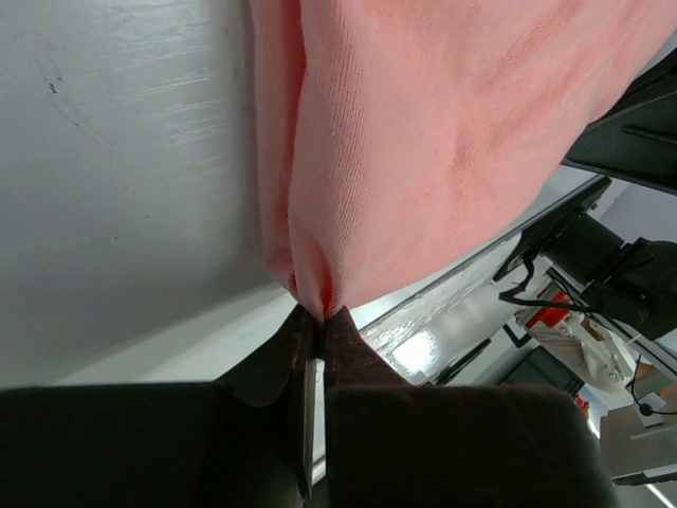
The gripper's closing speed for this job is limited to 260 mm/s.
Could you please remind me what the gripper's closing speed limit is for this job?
The closing speed limit is 260 mm/s.
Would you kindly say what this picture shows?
The picture shows a close-up view of a dark gripper holding a piece of pink fabric over a pale surface, with black equipment in the background.
How far back from the lens is the spot at pixel (620, 370)? Tell me briefly.
About 132.9 cm from the camera.
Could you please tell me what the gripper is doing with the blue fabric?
The fabric is actually pink, not blue, and the gripper is pinching it.
Depth reading at the spot at pixel (110, 57)? Tell me briefly.
6.6 cm or so.
quick q: the spot at pixel (42, 273) farther from cam than the pink cloth at pixel (423, 138)? Write 1 for yes and 0 for no.
0
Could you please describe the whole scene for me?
A dark two-fingered gripper is pinching the end of a soft pink cloth above a smooth, pale surface. On the right, black mechanical equipment with cables can be seen, along with a cluttered background that includes something red.
The spot at pixel (280, 478): less than 4.8 cm from camera? Write 1 for yes and 0 for no.
0
